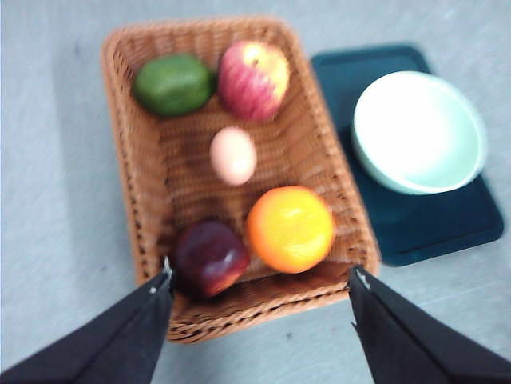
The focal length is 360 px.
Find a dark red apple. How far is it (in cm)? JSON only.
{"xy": [210, 259], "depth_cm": 28.4}
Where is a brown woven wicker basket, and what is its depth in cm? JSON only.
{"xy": [172, 188], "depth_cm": 36.0}
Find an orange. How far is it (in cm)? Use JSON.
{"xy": [290, 222], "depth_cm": 30.3}
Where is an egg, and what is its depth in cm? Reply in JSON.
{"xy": [233, 154], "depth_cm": 34.0}
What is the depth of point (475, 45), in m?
0.511
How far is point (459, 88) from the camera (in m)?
0.481
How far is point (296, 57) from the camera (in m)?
0.376
